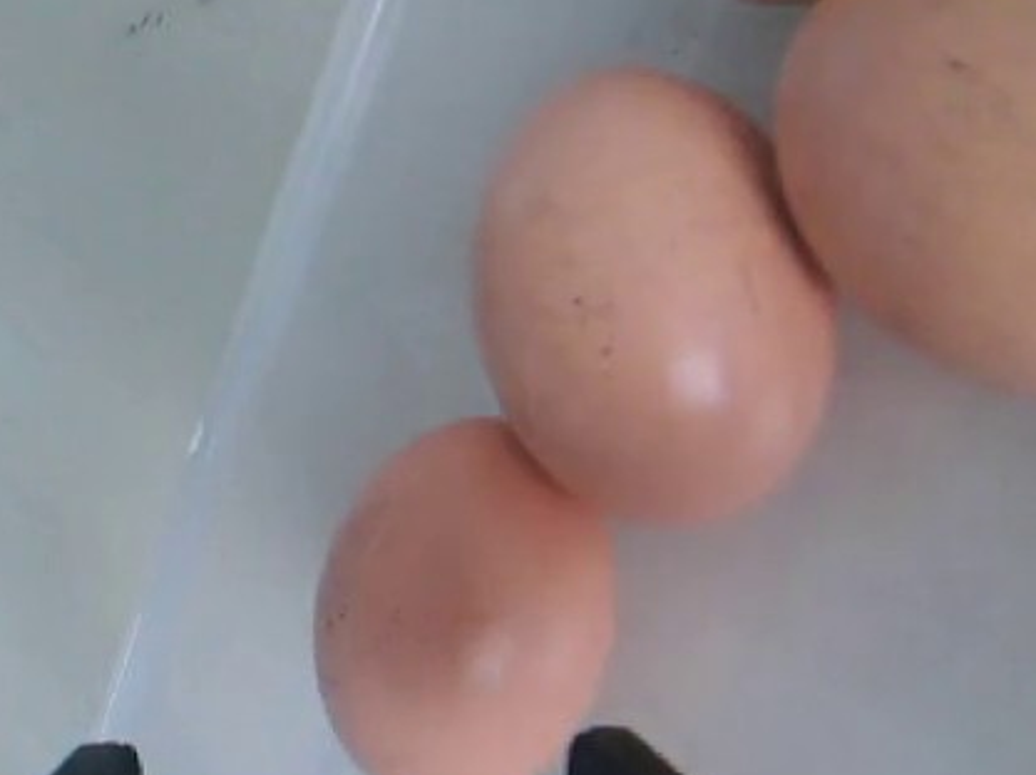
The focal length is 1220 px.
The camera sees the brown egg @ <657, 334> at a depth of 13.9 cm.
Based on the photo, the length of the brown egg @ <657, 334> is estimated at 5.6 cm.
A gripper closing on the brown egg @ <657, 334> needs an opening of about 3.8 cm.
